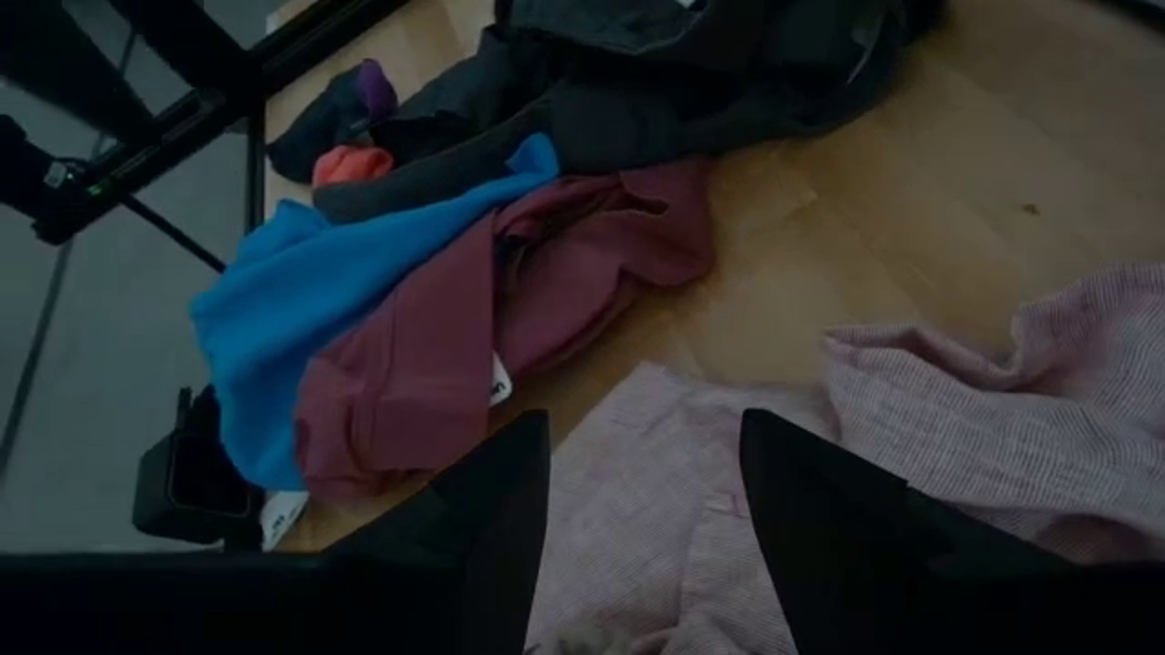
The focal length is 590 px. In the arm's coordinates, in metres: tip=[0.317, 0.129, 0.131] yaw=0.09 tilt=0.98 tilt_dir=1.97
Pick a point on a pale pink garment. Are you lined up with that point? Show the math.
Pale pink garment: at (1022, 435)
Where the gripper would land if lowered straight down: (773, 559)
Gap right in the image ~ 0.073 m
Gap up in the image ~ 0.012 m
Image right, in the arm's axes = (cos(yaw), sin(yaw)) = (cos(0.09), sin(0.09)) = (0.996, 0.090)
Image up, in the arm's axes = (-sin(yaw), cos(yaw)) = (-0.090, 0.996)
Move = gap right * image right + gap up * image up = 0.073 * (0.996, 0.090) + 0.012 * (-0.090, 0.996) = (0.072, 0.019) m
Target = tip + move = (0.317, 0.129) + (0.072, 0.019) = (0.389, 0.148) m
Distance to move = sqrt(0.072**2 + 0.019**2) = 0.074 m
Lined up (within 0.02 m)? 0.074 >= 0.02, so no
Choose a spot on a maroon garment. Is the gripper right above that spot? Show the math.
Maroon garment: at (601, 237)
Where the gripper would land if lowered straight down: (773, 559)
Gap right in the image ~ -0.048 m
Gap up in the image ~ 0.137 m
Image right, in the arm's axes = (cos(yaw), sin(yaw)) = (cos(0.09), sin(0.09)) = (0.996, 0.090)
Image up, in the arm's axes = (-sin(yaw), cos(yaw)) = (-0.090, 0.996)
Move = gap right * image right + gap up * image up = -0.048 * (0.996, 0.090) + 0.137 * (-0.090, 0.996) = (-0.060, 0.132) m
Target = tip + move = (0.317, 0.129) + (-0.060, 0.132) = (0.257, 0.261) m
Distance to move = sqrt((-0.060)**2 + 0.132**2) = 0.145 m
Lined up (within 0.02 m)? 0.145 >= 0.02, so no
